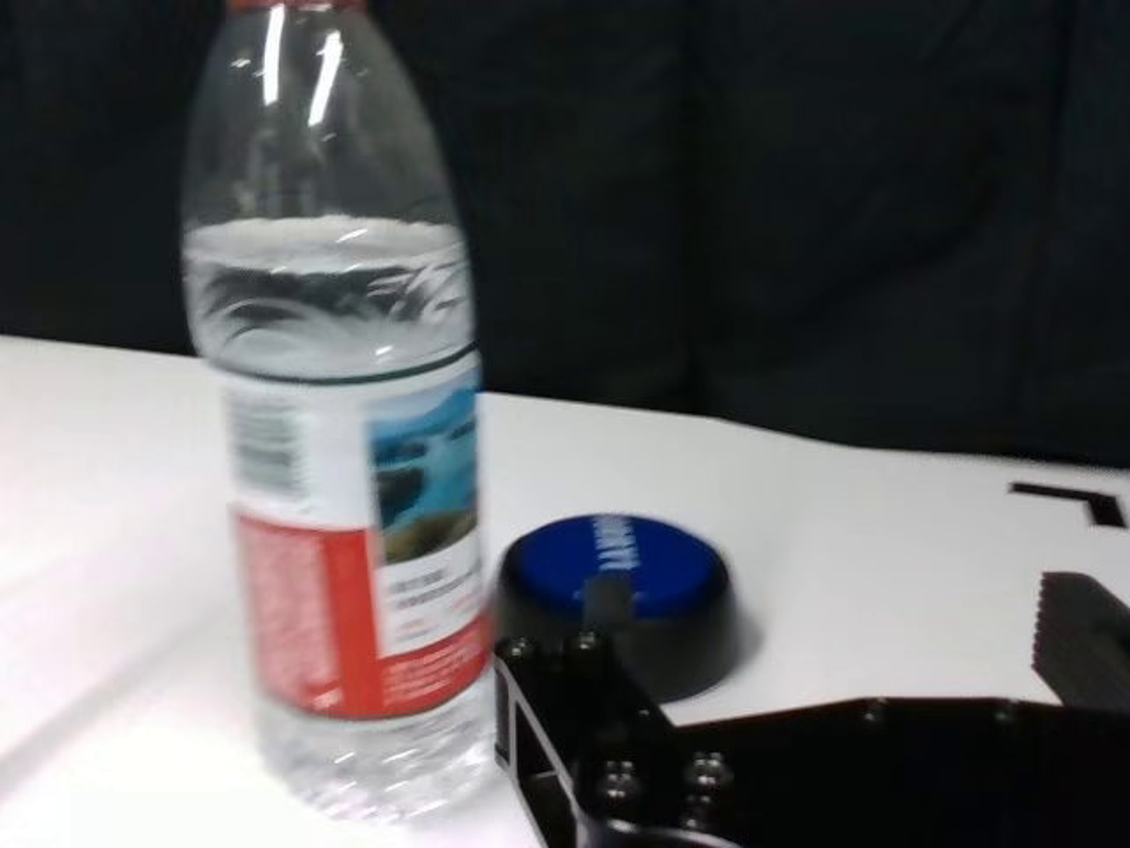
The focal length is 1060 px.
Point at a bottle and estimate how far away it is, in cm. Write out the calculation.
Location: (327, 278)
Edge pixels: (226, 417), (474, 397)
Apparent size = √((474 − 226)² + (417 − 397)²) = 249 px
True size ≈ 5.6 cm
Distance from the camera = focal length × true size ÷ apparent size = 1060 × 5.6 ÷ 249 = 23.8 cm
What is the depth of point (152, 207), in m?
0.65
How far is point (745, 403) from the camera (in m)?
0.58
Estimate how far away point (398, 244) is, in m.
0.23
